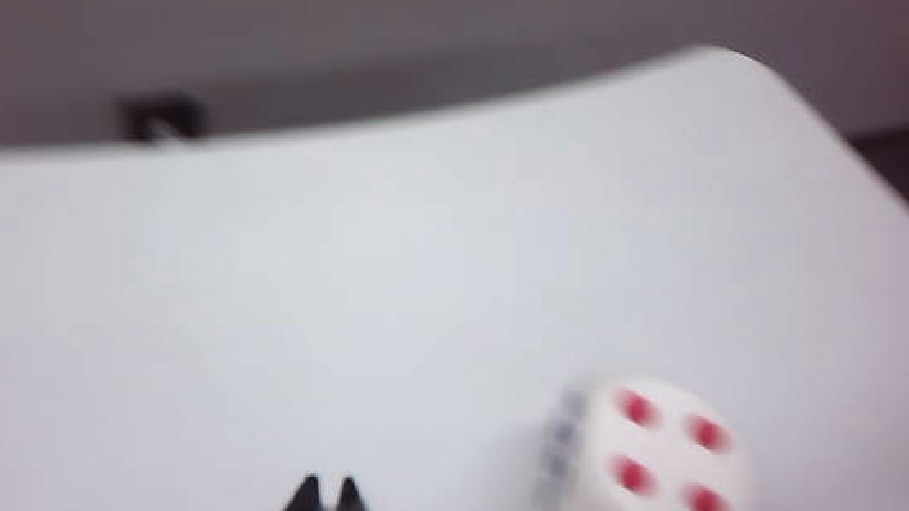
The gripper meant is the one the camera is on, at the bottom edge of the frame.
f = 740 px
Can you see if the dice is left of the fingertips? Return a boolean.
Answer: False
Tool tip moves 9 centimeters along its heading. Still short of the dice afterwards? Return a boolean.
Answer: True
